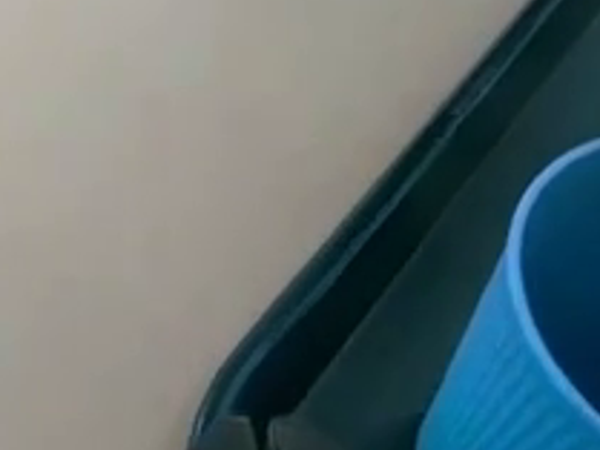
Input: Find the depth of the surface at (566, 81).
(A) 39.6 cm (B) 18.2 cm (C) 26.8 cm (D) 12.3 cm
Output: (A)
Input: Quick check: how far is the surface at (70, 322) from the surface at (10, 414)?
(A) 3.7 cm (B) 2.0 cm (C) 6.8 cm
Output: (A)
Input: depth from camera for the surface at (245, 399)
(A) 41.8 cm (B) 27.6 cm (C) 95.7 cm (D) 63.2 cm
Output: (B)
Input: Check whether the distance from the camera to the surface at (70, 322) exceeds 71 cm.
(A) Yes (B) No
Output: (B)
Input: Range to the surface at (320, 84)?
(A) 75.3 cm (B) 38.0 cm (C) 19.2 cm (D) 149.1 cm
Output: (B)
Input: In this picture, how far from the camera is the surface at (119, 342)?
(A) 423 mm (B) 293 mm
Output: (B)
